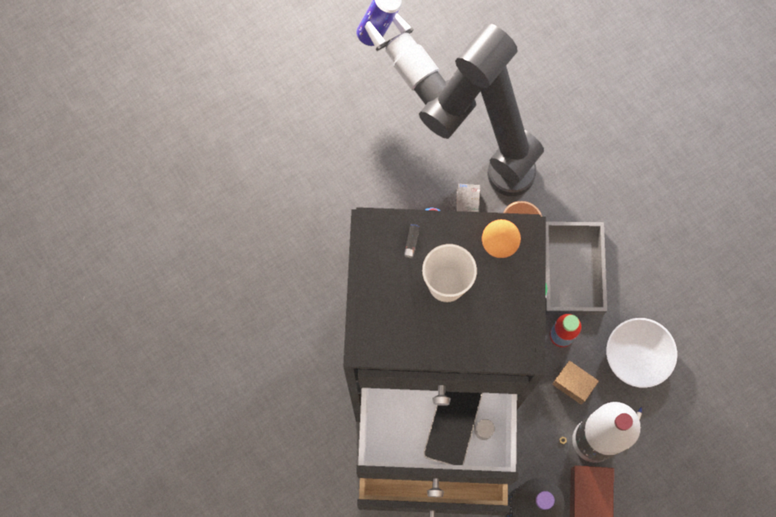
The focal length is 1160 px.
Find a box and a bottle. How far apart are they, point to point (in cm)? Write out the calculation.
Box: at (575, 382), depth ≈ 231.2 cm
Bottle: at (606, 432), depth ≈ 207.1 cm
Gap across the image ≈ 6.6 cm
Depth gap = 231.2 − 207.1 = 24.1 cm
Straight-line distance = √(gap across the image² + depth gap²) = √(6.6² + 24.1²) = 25.0 cm
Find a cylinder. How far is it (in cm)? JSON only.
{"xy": [484, 430], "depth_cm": 189.4}
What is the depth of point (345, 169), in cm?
248.0
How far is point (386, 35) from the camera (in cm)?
256.1
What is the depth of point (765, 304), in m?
2.401
